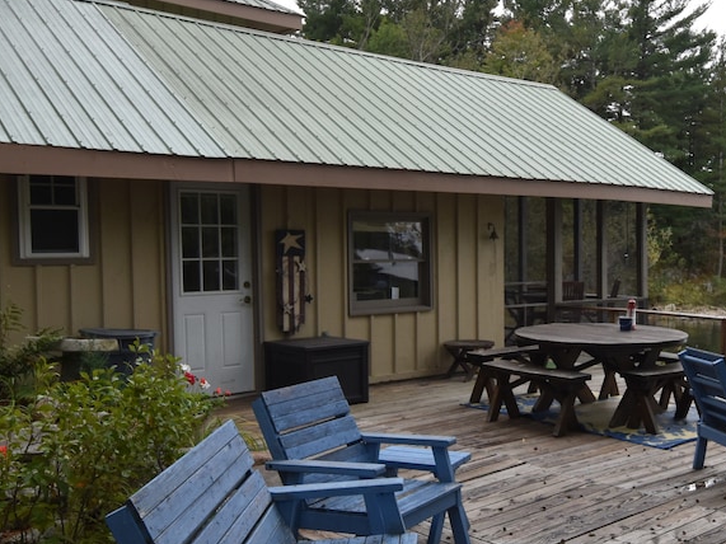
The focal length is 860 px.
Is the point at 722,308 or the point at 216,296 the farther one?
the point at 722,308

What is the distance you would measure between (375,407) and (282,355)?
0.97 metres

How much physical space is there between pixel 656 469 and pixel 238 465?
3.47 metres

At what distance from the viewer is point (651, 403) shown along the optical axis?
714 centimetres

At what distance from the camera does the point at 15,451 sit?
3.31m

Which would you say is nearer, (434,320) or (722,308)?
(434,320)

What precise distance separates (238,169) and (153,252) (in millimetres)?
1160

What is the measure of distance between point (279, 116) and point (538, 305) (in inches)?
163

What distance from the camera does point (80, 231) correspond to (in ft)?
24.7

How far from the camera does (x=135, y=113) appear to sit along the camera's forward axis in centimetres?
748

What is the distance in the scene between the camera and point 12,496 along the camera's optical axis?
3181mm

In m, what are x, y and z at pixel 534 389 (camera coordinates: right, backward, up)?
(1.62, -8.00, -1.11)

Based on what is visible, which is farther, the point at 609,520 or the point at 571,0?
the point at 571,0

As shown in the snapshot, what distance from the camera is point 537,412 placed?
7.15 m

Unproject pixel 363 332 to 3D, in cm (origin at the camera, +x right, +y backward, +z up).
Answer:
(2, -909, -63)

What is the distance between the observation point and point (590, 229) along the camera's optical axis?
27.6 meters

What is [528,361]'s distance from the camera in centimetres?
759

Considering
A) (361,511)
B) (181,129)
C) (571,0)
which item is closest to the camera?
(361,511)

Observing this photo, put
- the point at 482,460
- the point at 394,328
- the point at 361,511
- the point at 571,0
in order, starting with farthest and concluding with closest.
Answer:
1. the point at 571,0
2. the point at 394,328
3. the point at 482,460
4. the point at 361,511

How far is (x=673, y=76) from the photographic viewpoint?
30.1 meters

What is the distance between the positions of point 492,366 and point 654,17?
2867 cm

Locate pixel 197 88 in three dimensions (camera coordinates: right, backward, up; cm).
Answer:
(-151, -842, 172)

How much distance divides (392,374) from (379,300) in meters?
0.80
